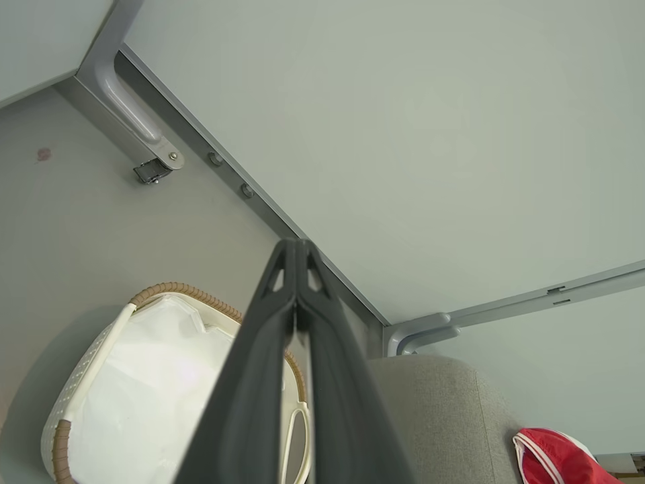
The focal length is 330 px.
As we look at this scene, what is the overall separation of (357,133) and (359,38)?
152mm

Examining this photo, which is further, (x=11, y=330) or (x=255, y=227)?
(x=255, y=227)

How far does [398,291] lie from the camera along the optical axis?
862 mm

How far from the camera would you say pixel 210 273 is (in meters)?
0.605

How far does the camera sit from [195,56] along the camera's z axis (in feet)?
1.734

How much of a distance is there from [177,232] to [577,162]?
0.695 metres

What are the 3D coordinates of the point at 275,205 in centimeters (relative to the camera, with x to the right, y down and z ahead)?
(-10.5, -8.3, 72.8)

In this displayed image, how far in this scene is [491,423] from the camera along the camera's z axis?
536 mm

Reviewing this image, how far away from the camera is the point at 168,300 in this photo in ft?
1.231

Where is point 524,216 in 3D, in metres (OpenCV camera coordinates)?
(0.382, -0.050, 0.659)

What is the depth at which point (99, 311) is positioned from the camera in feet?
1.399

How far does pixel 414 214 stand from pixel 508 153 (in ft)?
0.632

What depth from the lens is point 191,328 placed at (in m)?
0.425

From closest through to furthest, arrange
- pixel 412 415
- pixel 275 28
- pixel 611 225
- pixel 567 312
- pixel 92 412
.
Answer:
1. pixel 92 412
2. pixel 275 28
3. pixel 412 415
4. pixel 611 225
5. pixel 567 312

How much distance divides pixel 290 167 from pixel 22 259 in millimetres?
460

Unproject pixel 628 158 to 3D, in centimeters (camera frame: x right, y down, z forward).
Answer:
(48.8, -13.4, 55.2)

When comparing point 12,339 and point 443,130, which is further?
point 443,130

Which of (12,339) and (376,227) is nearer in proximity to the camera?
(12,339)

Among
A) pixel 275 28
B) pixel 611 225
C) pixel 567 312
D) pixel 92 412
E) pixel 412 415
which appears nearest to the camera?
pixel 92 412

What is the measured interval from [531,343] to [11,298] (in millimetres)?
1104

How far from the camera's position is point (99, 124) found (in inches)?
20.43

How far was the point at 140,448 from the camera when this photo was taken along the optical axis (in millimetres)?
361

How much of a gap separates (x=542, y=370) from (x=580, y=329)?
20.2 centimetres
